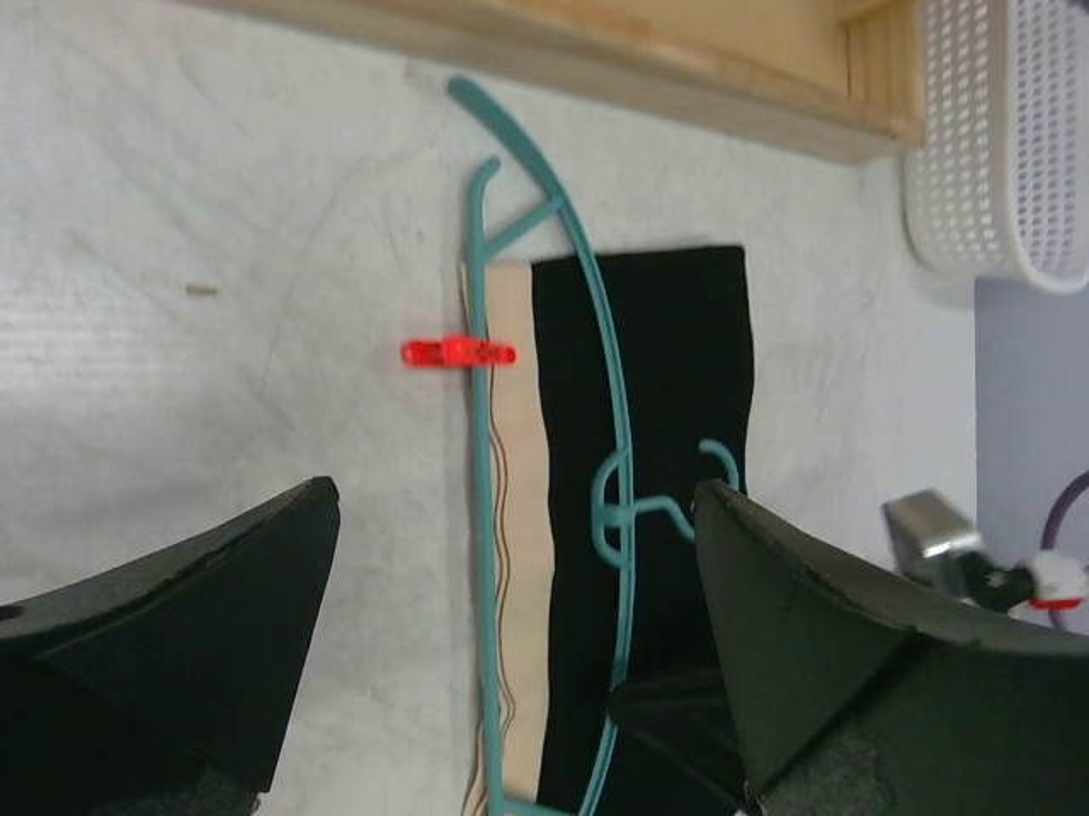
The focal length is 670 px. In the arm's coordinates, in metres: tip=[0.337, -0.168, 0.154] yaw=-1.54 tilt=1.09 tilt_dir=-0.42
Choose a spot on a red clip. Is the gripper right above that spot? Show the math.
Red clip: at (451, 352)
Going straight down, the gripper lands at: (306, 469)
Error right in the picture ≈ 0.058 m
Error up in the picture ≈ 0.048 m
Picture right, in the arm's axes = (cos(yaw), sin(yaw)) = (cos(-1.54), sin(-1.54)) = (0.031, -1.000)
Picture up, in the arm's axes = (-sin(yaw), cos(yaw)) = (1.000, 0.031)
Move = error right * picture right + error up * picture up = 0.058 * (0.031, -1.000) + 0.048 * (1.000, 0.031) = (0.050, -0.057) m
Target = tip + move = (0.337, -0.168) + (0.050, -0.057) = (0.387, -0.225) m
Length of the move = sqrt(0.050^2 + (-0.057)^2) = 0.076 m
Lined up (within 0.02 m)? 0.076 >= 0.02, so no
